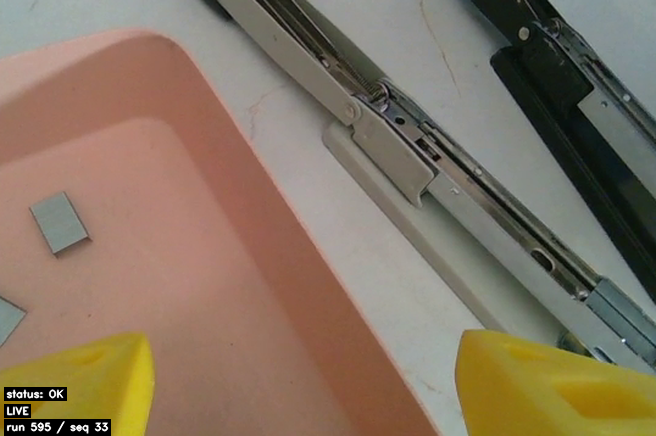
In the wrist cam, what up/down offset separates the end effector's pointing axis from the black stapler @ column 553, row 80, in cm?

1.6 centimeters up

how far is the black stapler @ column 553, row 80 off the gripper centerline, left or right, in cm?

11.6 centimeters right

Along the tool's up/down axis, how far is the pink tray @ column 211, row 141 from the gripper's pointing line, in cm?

1.0 centimeters up

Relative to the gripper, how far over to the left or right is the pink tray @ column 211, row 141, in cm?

3.2 centimeters left

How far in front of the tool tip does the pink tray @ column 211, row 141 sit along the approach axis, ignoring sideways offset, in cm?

approximately 8.8 centimeters

